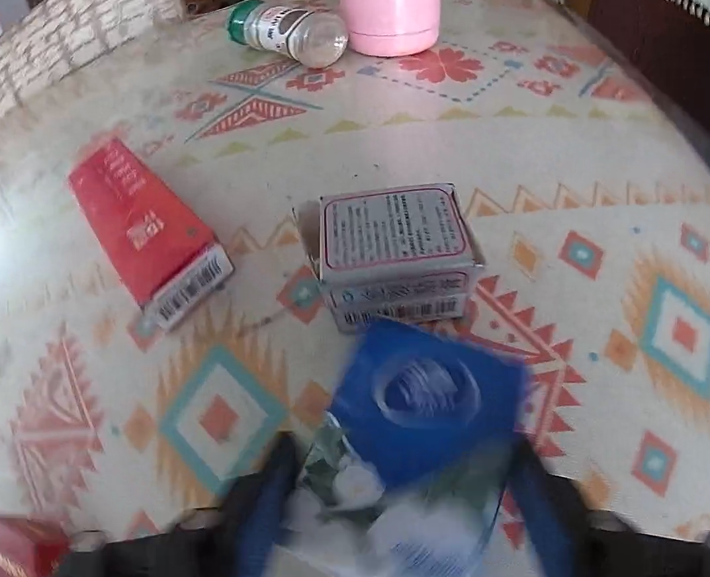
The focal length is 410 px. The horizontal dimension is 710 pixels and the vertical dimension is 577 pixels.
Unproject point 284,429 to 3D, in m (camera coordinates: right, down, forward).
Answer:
(-0.024, 0.047, 0.130)

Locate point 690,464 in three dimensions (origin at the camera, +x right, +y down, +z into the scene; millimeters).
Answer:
(122, 62, 100)

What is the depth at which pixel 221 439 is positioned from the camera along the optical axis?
130 mm

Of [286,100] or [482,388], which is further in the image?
[286,100]

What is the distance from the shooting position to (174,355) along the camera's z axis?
15.0 centimetres

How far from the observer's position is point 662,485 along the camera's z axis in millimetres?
99

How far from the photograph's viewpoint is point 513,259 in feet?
0.50

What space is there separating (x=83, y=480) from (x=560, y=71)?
361 millimetres

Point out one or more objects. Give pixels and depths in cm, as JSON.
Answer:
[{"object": "grey box", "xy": [396, 255], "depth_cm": 11.8}, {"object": "blue-and-white packet", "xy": [415, 453], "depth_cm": 9.3}, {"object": "long red carton", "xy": [144, 228], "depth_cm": 15.4}]

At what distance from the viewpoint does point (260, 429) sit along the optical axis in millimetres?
131

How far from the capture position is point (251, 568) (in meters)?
0.07

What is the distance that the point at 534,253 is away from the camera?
0.505ft

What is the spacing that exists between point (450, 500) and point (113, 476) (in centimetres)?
12.8

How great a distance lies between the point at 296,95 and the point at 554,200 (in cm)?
16.4

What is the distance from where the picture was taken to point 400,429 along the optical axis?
0.10 m

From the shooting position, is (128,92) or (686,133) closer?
(686,133)

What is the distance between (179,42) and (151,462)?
0.40m

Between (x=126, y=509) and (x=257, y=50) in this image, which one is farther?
(x=257, y=50)
